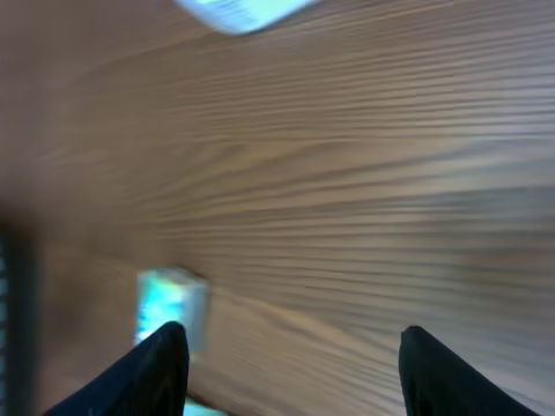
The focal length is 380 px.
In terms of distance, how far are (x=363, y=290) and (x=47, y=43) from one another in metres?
0.506

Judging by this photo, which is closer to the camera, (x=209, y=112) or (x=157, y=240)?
(x=209, y=112)

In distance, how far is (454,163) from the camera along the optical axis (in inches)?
7.82

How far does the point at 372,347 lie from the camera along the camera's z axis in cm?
23.4

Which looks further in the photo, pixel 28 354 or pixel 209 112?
pixel 28 354

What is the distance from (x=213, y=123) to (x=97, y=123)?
18.5cm

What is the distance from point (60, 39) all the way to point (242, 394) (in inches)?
18.06

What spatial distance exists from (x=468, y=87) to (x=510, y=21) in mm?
36

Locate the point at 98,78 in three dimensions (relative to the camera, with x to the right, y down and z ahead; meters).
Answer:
(-0.194, -0.142, 0.421)

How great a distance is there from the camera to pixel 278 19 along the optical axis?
26.7cm

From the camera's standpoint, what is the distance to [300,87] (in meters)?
0.259

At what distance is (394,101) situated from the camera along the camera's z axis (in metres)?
0.218

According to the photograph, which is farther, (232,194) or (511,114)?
(232,194)

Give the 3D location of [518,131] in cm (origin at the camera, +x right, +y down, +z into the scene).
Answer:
(12.1, -3.9, 17.9)

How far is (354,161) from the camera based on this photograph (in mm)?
236

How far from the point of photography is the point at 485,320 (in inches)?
7.57

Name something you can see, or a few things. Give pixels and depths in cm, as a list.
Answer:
- small teal packet (168,305): 31.0 cm

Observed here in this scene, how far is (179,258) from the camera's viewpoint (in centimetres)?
34.7
